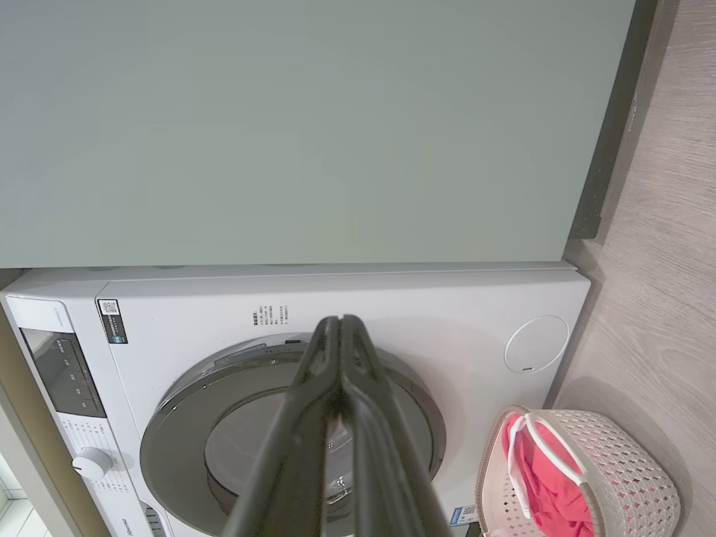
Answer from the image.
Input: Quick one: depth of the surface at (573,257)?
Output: ~66.1 cm
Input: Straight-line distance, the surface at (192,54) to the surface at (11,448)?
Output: ~63.6 cm
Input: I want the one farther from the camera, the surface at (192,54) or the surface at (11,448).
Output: the surface at (11,448)
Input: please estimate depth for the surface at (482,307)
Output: ~55.8 cm
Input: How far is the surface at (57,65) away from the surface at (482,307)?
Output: ~59.6 cm
